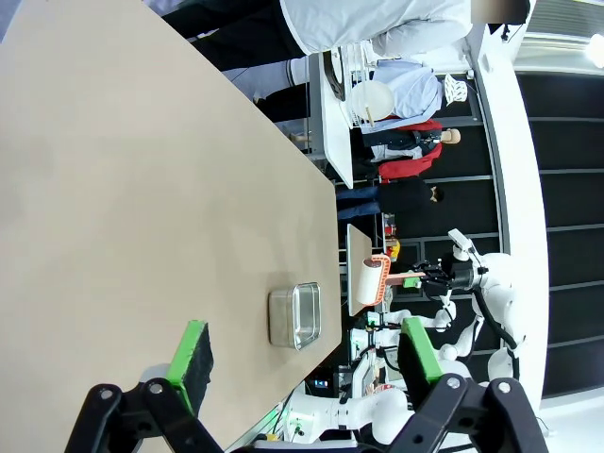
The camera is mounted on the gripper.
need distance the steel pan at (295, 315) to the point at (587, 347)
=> 5.04 metres.
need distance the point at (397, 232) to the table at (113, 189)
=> 4.74 metres.
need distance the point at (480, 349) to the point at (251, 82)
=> 4.34 metres.
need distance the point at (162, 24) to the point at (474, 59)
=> 5.39 metres.
